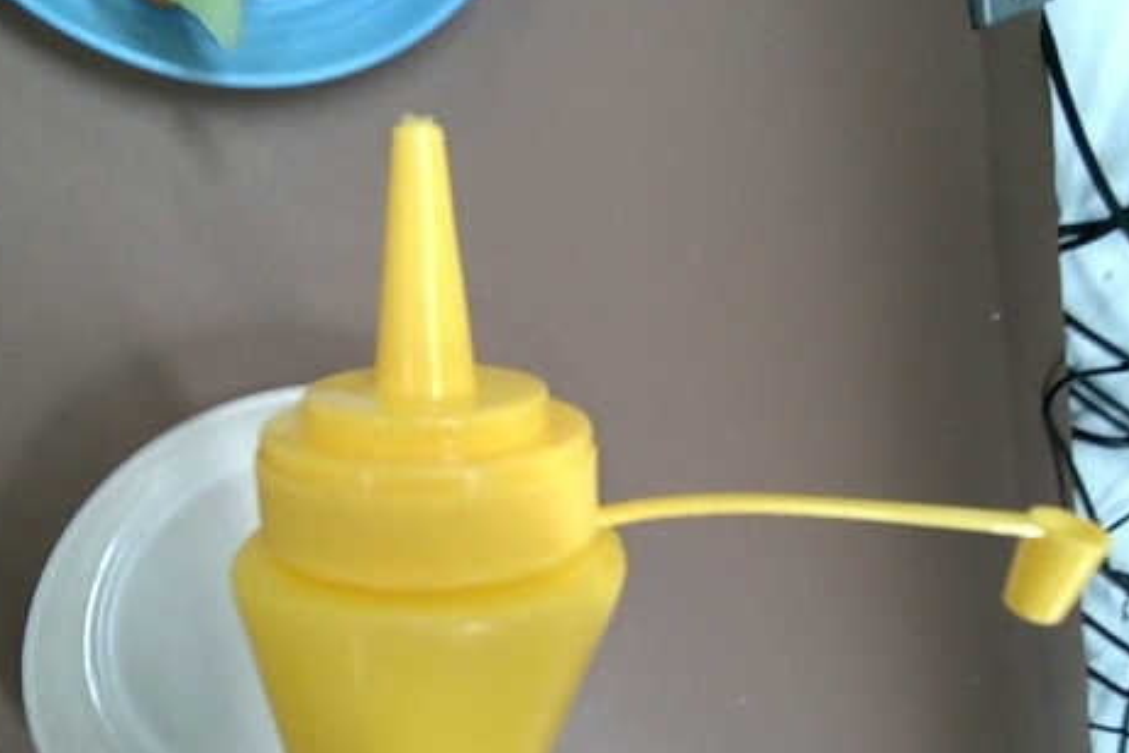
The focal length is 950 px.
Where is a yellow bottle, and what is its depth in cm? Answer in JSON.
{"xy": [431, 575], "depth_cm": 9.2}
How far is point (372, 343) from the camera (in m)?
0.34
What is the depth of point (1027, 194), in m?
0.44
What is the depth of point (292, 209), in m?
0.32
